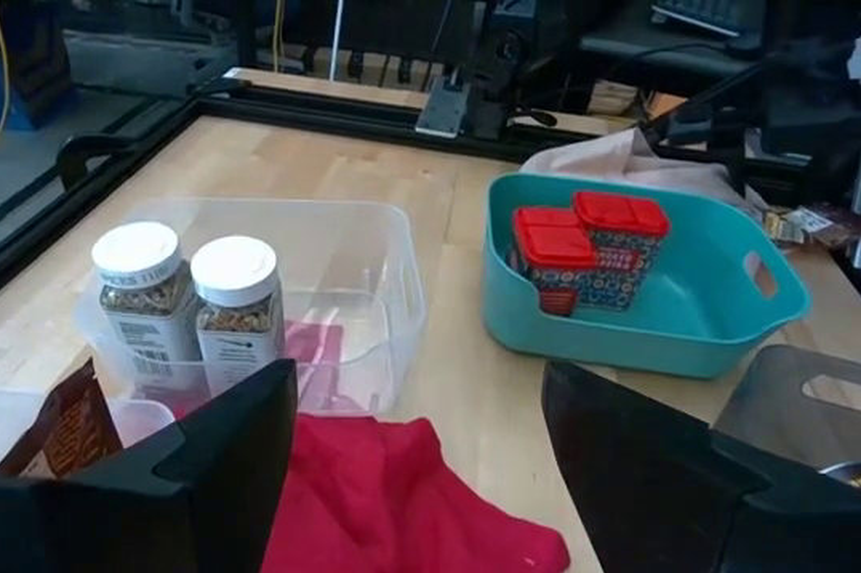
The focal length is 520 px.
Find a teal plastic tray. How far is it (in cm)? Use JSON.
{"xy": [701, 314], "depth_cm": 42.1}
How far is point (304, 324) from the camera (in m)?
0.400
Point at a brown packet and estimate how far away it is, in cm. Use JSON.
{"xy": [69, 439], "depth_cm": 20.7}
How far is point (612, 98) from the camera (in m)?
0.889
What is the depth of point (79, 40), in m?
3.582
